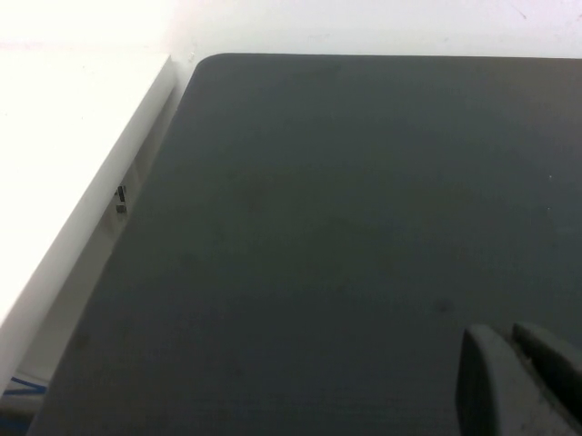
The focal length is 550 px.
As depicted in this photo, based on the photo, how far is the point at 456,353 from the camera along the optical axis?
0.300 meters

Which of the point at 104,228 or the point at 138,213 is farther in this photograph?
the point at 104,228

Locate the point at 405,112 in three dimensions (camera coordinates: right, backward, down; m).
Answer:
(0.106, -0.499, -0.103)

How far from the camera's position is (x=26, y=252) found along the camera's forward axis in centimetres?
36.5

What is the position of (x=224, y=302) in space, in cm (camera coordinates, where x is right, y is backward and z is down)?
(-3.8, -33.2, 4.7)

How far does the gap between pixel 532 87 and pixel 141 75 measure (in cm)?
39.0

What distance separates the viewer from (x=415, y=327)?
314 mm

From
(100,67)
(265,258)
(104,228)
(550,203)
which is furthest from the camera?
(100,67)

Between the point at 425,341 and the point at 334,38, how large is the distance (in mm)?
408

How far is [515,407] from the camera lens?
0.082 m

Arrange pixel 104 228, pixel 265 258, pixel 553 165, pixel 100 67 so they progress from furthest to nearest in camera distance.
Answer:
pixel 100 67 → pixel 104 228 → pixel 553 165 → pixel 265 258

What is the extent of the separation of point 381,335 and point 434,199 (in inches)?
5.26

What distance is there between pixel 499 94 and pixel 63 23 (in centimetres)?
48.1

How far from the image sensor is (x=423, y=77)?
54.9 cm

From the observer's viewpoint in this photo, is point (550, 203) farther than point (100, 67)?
No

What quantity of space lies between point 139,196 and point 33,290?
0.103m

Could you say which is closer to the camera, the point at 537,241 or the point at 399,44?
the point at 537,241

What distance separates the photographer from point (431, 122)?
485 millimetres

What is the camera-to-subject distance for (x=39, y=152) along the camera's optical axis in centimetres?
46.2

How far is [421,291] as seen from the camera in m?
0.335

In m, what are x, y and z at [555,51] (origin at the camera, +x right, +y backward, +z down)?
(0.287, -0.594, -0.187)

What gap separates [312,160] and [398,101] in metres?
0.127

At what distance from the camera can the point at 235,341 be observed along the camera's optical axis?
0.310 metres
